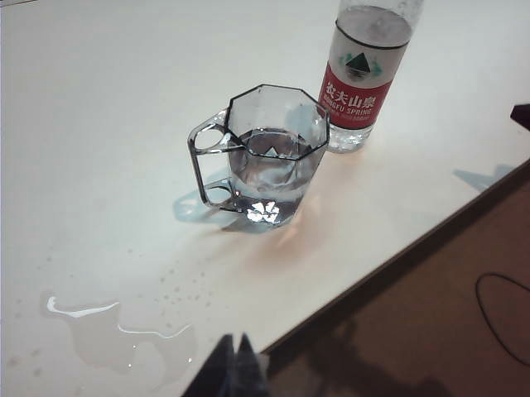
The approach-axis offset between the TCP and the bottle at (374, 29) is 27.5 cm.
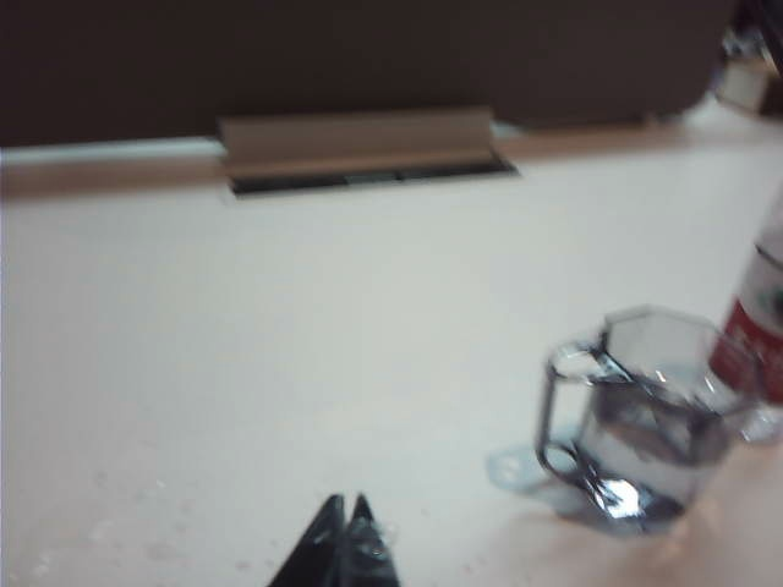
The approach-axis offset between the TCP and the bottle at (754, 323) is 23.9 cm.
